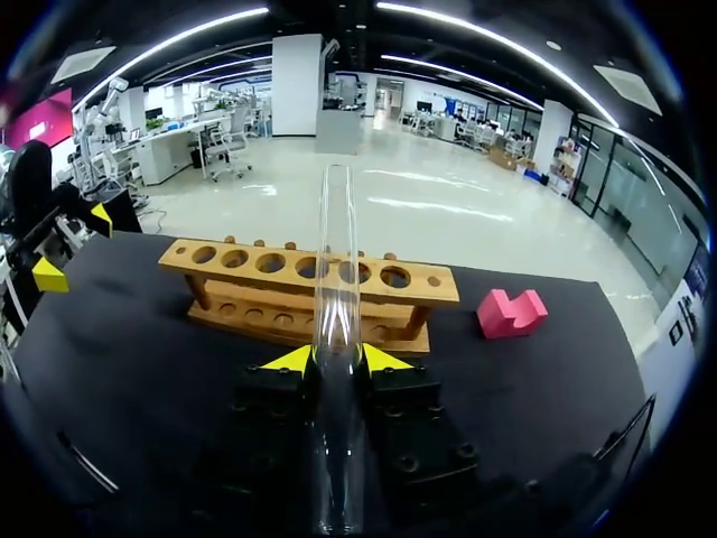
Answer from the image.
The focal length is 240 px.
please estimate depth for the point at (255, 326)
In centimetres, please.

20.2 centimetres

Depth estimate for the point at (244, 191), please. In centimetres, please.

231.2 centimetres

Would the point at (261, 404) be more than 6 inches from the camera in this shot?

no

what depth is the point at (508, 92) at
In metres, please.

3.976 metres

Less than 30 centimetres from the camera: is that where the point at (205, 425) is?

yes

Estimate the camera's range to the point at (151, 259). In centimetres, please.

27.0 centimetres

